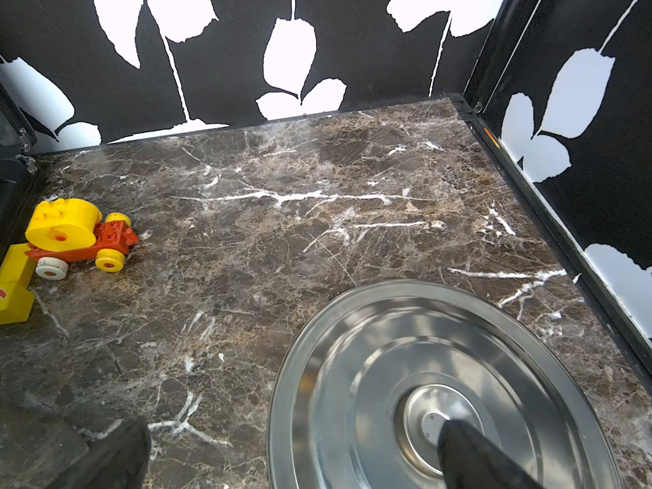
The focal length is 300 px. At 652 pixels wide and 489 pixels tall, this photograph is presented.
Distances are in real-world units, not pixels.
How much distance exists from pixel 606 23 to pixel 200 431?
0.563 m

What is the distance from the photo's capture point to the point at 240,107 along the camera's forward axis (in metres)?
0.471

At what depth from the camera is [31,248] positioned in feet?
0.972

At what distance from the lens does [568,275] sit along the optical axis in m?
0.342

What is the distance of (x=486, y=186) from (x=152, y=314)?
41.8cm

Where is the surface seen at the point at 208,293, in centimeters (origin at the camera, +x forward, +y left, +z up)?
(30.5, 12.7, -4.9)

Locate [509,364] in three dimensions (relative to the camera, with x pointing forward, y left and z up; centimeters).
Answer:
(28.0, -15.8, -9.9)

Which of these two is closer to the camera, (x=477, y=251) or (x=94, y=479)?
(x=94, y=479)

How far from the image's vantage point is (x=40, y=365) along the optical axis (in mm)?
252

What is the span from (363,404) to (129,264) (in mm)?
283

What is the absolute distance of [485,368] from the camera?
0.878ft

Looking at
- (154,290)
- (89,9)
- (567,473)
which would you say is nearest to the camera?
(567,473)

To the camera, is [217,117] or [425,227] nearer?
[425,227]

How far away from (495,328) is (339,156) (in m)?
0.267

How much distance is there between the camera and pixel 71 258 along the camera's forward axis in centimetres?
29.6

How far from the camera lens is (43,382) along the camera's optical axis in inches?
9.62

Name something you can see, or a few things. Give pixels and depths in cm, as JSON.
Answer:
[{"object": "flat steel lid", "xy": [376, 357], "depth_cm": 26.9}, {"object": "yellow block", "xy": [5, 296], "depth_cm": 25.7}]

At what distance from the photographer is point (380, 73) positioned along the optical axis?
0.490m
